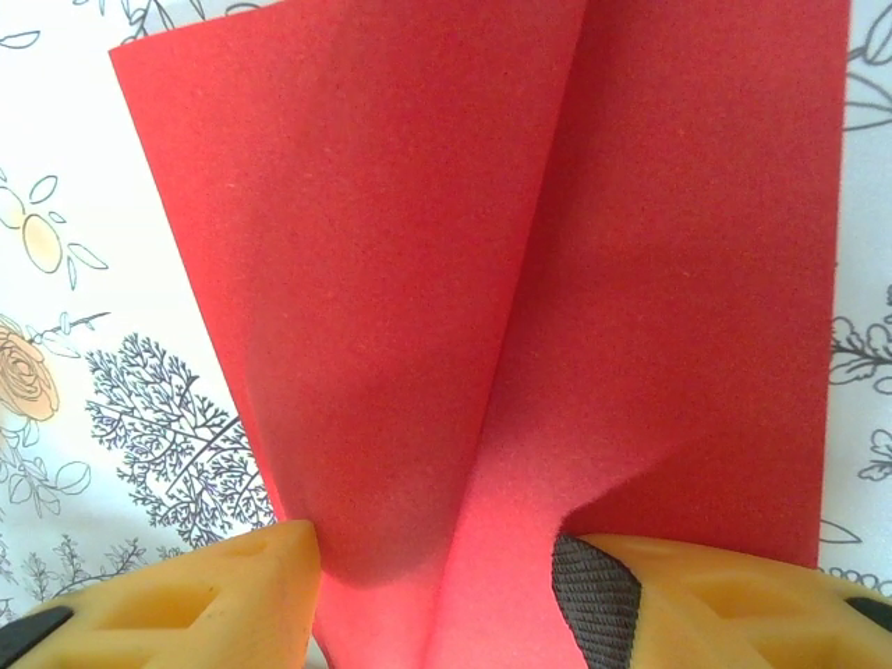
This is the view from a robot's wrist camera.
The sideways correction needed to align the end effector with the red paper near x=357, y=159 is 0.012 meters to the left.
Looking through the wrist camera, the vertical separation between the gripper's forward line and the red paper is 0.063 meters up.
